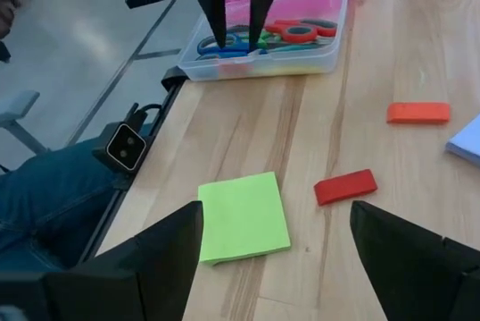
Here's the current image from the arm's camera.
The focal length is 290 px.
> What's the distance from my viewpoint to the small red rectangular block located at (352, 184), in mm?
I'd estimate 243 millimeters.
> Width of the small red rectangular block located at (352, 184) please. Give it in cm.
I'd put it at 2.0 centimeters.
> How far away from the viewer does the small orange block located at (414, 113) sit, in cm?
About 26.0 centimeters from the camera.
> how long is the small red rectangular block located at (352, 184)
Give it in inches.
I'd put the small red rectangular block located at (352, 184) at 1.9 inches.
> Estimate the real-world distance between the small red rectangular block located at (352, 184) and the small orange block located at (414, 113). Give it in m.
About 0.091 meters apart.
